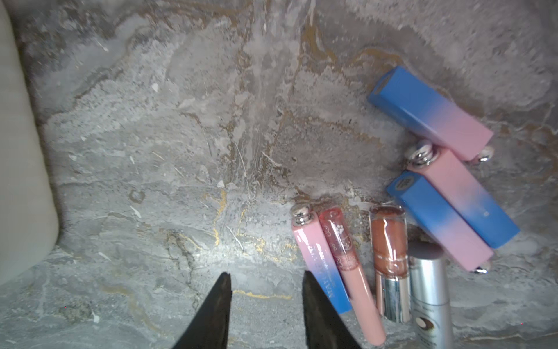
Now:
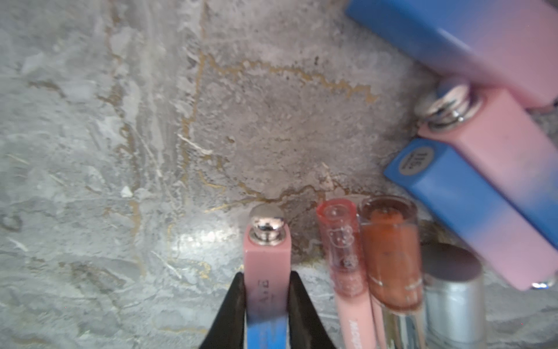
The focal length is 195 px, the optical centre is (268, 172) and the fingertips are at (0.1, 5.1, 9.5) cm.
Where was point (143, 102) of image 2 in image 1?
[246, 131]
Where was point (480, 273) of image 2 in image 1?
[444, 257]
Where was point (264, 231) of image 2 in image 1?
[300, 217]
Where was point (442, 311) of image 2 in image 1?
[420, 282]
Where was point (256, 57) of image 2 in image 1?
[316, 115]
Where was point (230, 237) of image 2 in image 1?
[282, 222]
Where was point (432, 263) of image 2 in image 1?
[414, 250]
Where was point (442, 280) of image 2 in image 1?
[419, 259]
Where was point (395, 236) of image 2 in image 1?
[391, 226]
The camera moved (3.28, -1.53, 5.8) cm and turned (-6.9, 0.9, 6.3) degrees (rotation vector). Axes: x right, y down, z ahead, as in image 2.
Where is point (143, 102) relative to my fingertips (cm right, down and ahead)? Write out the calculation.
Match in image 1: (246, 131)
Lens distortion: small
Corrected for the turn = (246, 131) rotated by (6.9, -0.9, -6.3) degrees = (236, 109)
Disparity in x = 236 - 143 = 93 px
Pixels from centre = 236 - 268 = -32 px
Depth = (focal length * move right - pixels from centre * move ahead) / disparity = (195 * 3.28 - (-32) * 5.8) / 93 = (639.6 - (-185.6)) / 93 = 825.2 / 93 = 8.9 cm
Right of the camera ≈ -5.7 cm
Down from the camera ≈ -3.0 cm
From the fingertips = (right, down, depth) - fingertips = (-5.7, -3.0, 8.9) - (0.1, 5.1, 9.5) = (-5.8, -8.1, -0.6) cm
Is that point where the fingertips would close? no
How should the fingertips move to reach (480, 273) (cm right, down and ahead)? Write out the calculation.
Match in image 1: (444, 257)
Lens distortion: small
Corrected for the turn = (444, 257) rotated by (6.9, -0.9, -6.3) degrees = (439, 211)
Disparity in y = 211 - 273 = -62 px
Pixels from centre = 211 - 172 = 39 px
Depth = (focal length * move down - pixels from centre * move ahead) / disparity = (195 * (-1.53) - 39 * 5.8) / (-62) = (-298.35 - 226.2) / (-62) = -524.55 / (-62) = 8.5 cm
Right of the camera ≈ 9.4 cm
Down from the camera ≈ 4.1 cm
From the fingertips = (right, down, depth) - fingertips = (9.4, 4.1, 8.5) - (0.1, 5.1, 9.5) = (9.3, -1.0, -1.0) cm
Is that point where the fingertips would close? no
